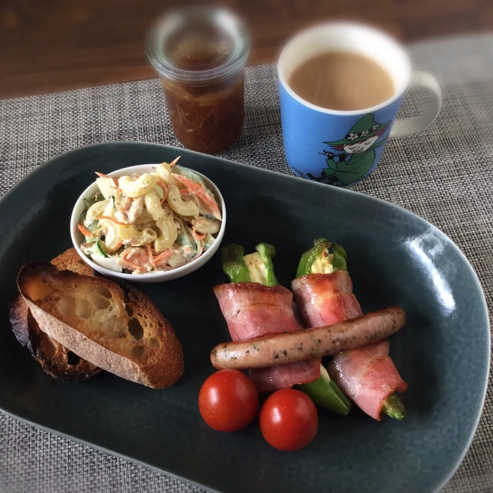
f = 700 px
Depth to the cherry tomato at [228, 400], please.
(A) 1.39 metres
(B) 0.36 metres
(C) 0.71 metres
B

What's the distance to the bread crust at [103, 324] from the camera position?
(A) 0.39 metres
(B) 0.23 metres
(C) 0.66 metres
A

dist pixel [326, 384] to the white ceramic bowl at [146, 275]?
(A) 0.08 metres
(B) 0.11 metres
B

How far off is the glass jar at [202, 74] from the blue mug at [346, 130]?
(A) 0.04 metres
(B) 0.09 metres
B

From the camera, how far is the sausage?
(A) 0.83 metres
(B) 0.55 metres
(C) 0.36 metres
C

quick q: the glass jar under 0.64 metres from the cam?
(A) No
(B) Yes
B

